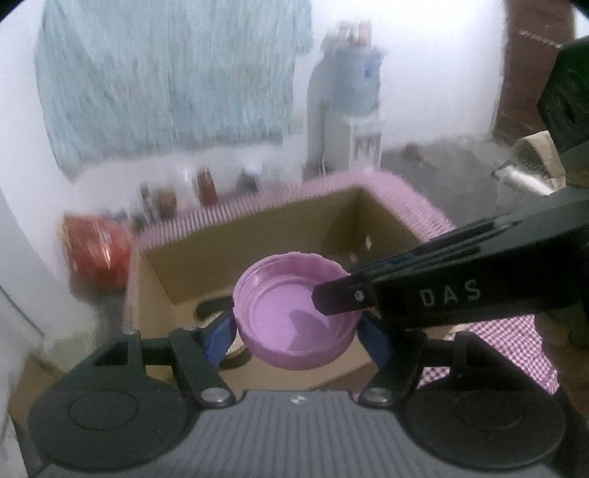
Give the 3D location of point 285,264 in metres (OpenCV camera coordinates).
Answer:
(-0.006, 0.010, 0.149)

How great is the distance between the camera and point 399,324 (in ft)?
0.28

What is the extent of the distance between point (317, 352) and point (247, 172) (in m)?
1.53

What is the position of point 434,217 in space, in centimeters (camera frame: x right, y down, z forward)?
(27.8, -5.9, 49.3)

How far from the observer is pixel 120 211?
1271mm

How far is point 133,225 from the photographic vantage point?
115.3 centimetres

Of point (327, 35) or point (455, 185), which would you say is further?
point (455, 185)

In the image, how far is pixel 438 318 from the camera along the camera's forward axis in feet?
0.24

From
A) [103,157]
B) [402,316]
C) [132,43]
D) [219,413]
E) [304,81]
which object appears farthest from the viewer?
[304,81]

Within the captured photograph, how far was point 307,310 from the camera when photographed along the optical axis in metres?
0.14

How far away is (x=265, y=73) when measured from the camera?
1.23m

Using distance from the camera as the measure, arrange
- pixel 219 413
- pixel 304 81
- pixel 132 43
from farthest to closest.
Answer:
pixel 304 81 > pixel 132 43 > pixel 219 413

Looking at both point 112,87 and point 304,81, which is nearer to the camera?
point 112,87

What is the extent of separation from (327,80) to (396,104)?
21.66 inches

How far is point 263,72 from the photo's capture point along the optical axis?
1.22 m

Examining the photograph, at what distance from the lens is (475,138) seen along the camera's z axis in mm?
2102

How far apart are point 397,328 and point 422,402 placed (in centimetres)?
3.6

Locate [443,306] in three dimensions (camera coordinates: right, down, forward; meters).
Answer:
(0.044, 0.018, 0.071)

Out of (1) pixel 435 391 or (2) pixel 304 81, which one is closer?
(1) pixel 435 391

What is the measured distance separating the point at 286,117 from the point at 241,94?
0.31 meters

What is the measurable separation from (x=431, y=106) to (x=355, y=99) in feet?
2.80

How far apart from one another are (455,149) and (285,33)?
5.542 feet

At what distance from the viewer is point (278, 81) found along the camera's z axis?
1.29m
